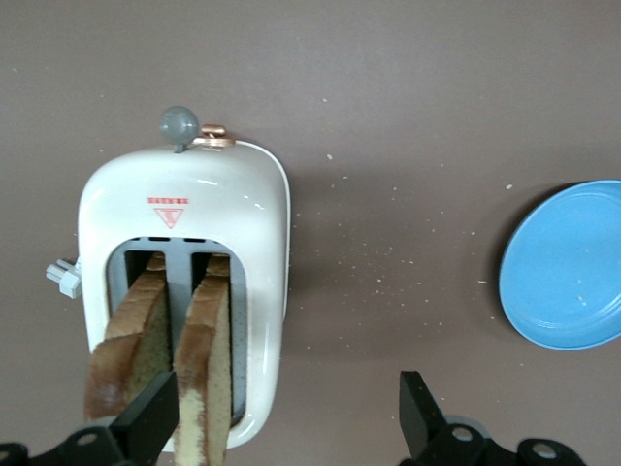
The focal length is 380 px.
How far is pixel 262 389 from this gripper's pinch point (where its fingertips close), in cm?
11.8

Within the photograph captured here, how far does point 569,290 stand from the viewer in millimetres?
435

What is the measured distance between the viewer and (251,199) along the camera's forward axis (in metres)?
0.23

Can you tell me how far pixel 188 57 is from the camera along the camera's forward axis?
0.35 meters

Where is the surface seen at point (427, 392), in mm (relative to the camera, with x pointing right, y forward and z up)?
(40, 131, -54)

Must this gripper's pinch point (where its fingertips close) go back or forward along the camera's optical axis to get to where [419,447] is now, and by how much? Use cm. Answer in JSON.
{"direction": "back", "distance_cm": 4.6}

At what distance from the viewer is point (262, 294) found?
0.814 feet

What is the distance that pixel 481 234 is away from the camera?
416 mm

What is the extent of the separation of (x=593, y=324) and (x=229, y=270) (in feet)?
1.44

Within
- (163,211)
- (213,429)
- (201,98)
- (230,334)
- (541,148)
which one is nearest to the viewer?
(213,429)

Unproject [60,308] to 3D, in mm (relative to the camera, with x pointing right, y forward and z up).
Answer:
(-282, 415, -79)

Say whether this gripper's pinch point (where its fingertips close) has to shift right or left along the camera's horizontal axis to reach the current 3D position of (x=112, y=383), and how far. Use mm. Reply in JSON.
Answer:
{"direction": "left", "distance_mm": 89}

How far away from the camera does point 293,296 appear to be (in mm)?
426

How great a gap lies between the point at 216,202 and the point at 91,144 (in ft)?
0.74

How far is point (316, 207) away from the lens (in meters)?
0.40

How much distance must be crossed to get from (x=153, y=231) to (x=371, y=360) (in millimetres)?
319

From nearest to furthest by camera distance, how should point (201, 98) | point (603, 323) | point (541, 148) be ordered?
point (201, 98) → point (541, 148) → point (603, 323)

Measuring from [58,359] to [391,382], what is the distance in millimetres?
395

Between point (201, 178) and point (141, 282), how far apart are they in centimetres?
8.0

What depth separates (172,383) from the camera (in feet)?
0.47

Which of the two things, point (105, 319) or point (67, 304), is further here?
point (67, 304)

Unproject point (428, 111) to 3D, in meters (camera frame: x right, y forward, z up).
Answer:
(0.116, 0.378, 0.127)

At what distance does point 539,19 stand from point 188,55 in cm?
33.9

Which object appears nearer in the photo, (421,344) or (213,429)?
(213,429)

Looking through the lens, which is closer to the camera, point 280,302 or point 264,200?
point 264,200

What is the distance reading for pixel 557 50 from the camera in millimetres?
368

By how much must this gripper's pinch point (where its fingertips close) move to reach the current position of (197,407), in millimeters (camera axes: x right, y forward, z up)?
(-47, 19, -21)
